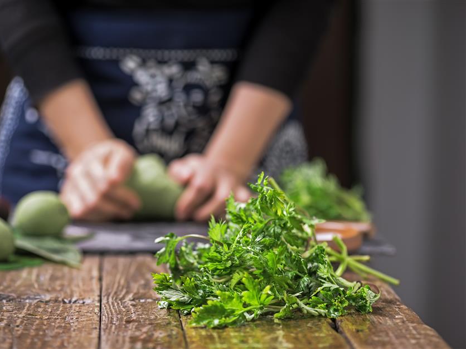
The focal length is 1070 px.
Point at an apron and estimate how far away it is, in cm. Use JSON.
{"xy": [137, 94], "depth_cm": 163.1}
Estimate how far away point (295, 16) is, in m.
1.604
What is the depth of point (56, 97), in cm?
153.2
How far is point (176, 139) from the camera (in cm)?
164.1
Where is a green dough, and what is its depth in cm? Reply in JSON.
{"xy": [154, 188], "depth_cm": 145.4}
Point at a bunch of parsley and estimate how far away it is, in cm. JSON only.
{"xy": [259, 267], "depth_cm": 99.1}
